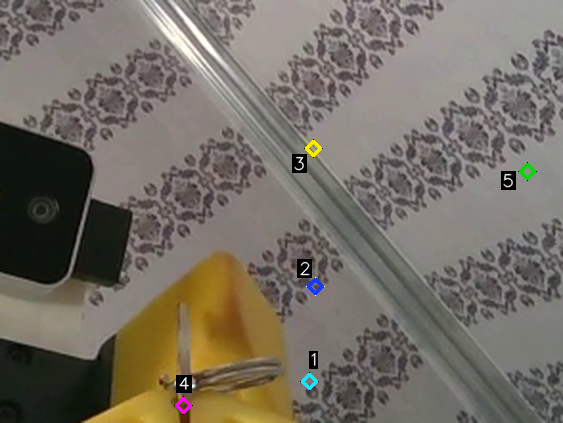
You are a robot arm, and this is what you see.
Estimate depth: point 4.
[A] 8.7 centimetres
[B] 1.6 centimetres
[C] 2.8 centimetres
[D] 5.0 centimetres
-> [A] 8.7 centimetres
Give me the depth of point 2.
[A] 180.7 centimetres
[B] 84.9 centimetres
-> [B] 84.9 centimetres
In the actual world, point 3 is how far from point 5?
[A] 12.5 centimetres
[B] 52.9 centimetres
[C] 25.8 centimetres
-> [C] 25.8 centimetres
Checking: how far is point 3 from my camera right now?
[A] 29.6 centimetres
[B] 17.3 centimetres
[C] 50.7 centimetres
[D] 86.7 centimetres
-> [D] 86.7 centimetres
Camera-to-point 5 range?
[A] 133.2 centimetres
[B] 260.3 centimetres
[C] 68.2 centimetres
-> [C] 68.2 centimetres
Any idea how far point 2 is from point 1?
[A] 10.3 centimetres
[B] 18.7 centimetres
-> [A] 10.3 centimetres
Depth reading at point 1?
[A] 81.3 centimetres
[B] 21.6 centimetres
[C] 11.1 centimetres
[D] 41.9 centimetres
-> [A] 81.3 centimetres
